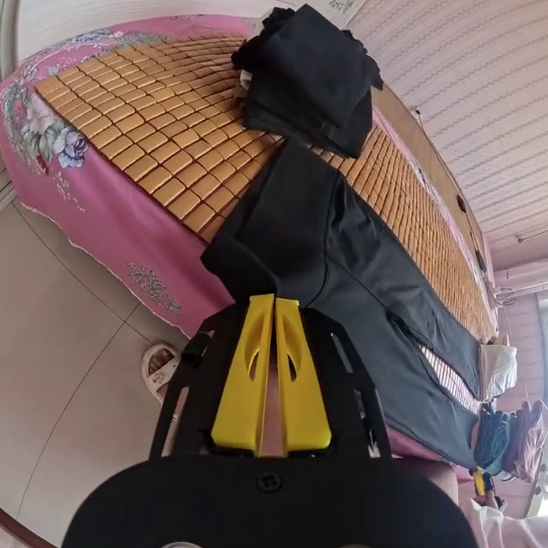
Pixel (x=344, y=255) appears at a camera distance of 358 millimetres.
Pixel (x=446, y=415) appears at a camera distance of 447 millimetres.
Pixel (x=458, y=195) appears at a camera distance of 1262 millimetres.
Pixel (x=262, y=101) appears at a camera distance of 314 millimetres.
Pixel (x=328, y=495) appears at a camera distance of 37 millimetres.
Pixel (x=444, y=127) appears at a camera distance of 1325 millimetres.
